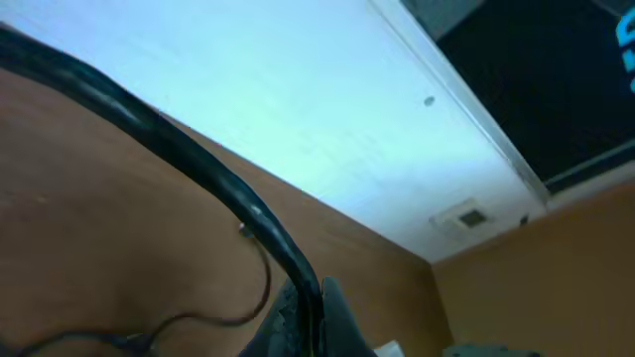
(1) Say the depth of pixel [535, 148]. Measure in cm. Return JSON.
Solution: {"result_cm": 74.8}
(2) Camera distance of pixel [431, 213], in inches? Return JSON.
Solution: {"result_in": 33.1}
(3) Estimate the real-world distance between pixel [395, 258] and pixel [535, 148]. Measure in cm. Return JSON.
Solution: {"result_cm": 44.2}
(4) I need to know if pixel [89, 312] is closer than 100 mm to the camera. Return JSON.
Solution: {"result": false}
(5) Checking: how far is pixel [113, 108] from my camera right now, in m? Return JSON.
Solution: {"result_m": 0.056}
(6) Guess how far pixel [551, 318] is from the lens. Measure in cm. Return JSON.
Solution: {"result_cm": 77.1}
